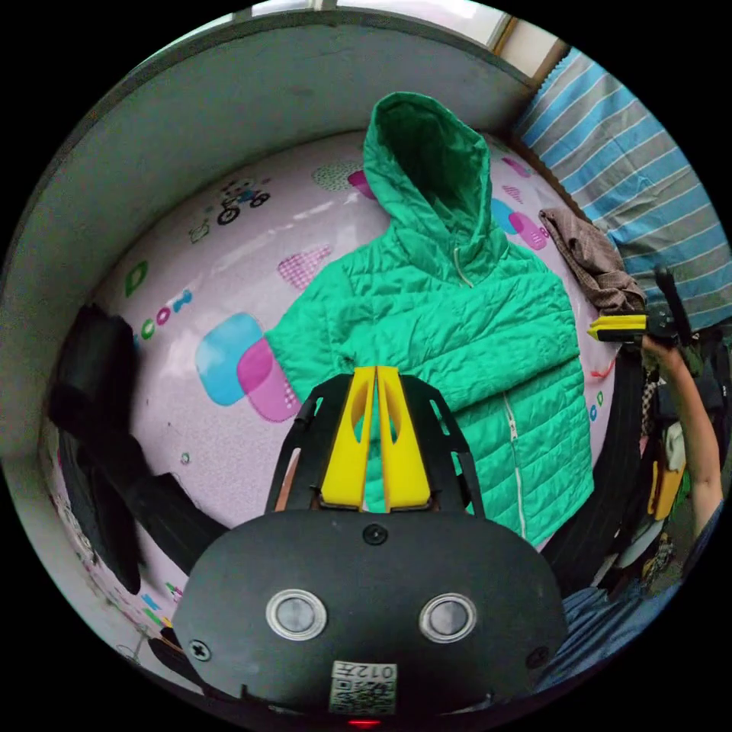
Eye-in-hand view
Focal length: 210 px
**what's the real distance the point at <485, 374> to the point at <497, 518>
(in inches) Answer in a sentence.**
A straight line from the point at <485, 374> to the point at <497, 518> would be 9.4 inches long.

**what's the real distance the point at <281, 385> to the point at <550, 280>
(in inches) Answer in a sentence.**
A straight line from the point at <281, 385> to the point at <550, 280> would be 19.6 inches long.

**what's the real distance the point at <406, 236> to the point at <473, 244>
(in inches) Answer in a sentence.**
A straight line from the point at <406, 236> to the point at <473, 244> would be 4.3 inches long.

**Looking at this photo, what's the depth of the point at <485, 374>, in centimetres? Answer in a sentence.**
From the viewpoint of this photo, the point at <485, 374> is 27.4 centimetres away.

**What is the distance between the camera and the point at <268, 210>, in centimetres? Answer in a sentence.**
In camera coordinates, the point at <268, 210> has a depth of 31.9 centimetres.

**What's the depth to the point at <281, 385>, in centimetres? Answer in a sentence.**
The depth of the point at <281, 385> is 28.4 centimetres.

